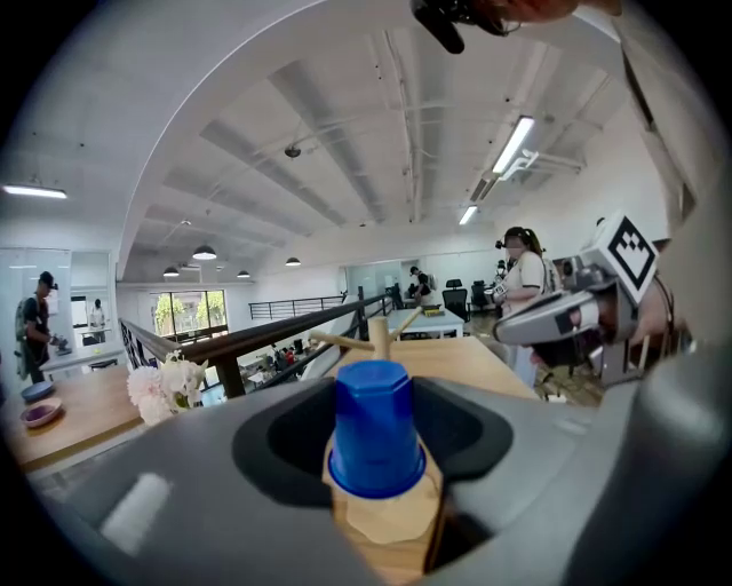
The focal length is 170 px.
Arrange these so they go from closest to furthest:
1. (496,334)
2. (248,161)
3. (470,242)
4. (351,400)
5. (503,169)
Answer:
(351,400) < (496,334) < (503,169) < (248,161) < (470,242)

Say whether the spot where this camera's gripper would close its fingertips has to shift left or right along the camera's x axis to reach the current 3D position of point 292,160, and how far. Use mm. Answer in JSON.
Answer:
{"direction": "left", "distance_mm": 1572}

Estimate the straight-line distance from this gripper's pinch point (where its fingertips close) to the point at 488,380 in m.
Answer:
0.661

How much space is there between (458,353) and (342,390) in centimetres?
92.9

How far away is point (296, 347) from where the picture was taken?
340.92 inches

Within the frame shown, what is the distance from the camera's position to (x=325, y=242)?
6.350 meters

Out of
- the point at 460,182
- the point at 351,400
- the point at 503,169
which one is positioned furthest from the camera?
the point at 460,182

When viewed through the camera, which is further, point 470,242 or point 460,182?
point 470,242

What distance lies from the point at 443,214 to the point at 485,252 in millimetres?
1990

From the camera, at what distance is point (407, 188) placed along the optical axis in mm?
3732

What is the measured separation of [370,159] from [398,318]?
3.112 meters

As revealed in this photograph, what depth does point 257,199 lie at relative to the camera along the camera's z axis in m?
3.725

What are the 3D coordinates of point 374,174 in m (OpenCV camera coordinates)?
(0.074, -2.659, 3.424)

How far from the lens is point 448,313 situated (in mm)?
2046

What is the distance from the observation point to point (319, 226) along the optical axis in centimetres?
600.0

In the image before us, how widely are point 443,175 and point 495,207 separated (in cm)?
237.1

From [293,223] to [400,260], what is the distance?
13.150 feet

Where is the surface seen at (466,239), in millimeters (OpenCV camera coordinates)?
(3314, -1869, 5464)

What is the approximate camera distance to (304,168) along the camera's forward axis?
3.057m

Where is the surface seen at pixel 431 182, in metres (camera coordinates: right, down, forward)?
(1.440, -2.638, 3.583)

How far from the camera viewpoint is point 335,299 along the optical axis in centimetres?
638.6

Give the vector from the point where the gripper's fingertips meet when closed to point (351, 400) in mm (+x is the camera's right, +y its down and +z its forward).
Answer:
(-19, 5, -25)

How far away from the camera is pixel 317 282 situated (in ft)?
21.227

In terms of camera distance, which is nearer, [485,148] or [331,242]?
[485,148]

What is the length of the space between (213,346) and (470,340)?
4.154 feet

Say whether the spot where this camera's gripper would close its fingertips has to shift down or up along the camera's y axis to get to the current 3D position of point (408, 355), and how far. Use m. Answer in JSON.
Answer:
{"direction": "down", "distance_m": 0.289}

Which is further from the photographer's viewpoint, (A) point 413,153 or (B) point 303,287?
(B) point 303,287
